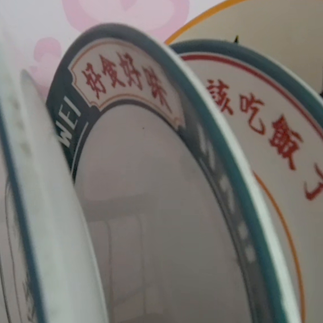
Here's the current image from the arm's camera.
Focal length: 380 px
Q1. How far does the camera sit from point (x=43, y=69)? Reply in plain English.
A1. 30.0cm or so.

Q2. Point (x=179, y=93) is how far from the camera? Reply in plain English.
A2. Looks like 9.9cm.

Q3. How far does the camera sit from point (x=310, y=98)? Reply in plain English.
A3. 11.9cm from the camera.

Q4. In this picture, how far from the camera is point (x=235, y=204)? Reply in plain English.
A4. About 8.4cm from the camera.

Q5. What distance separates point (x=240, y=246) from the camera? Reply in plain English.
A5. 8.5cm, roughly.

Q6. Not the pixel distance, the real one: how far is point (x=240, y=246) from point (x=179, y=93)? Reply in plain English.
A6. They're about 3.8cm apart.

